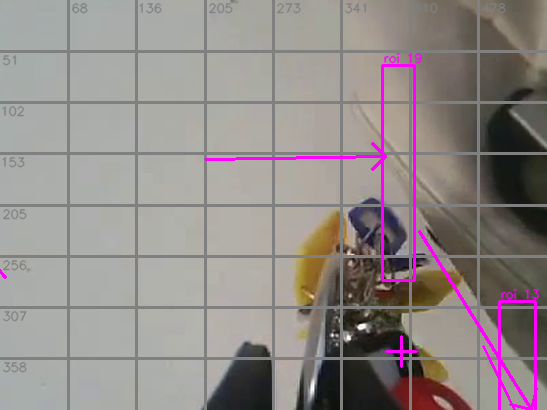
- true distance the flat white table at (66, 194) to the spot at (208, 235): 8.8 cm.
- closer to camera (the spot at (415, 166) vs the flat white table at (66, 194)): The spot at (415, 166).
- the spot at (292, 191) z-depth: 34.0 cm.
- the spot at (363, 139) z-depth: 33.2 cm.
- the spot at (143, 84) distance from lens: 36.8 cm.
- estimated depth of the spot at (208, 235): 35.0 cm.
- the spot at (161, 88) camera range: 36.5 cm.
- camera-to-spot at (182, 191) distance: 35.6 cm.
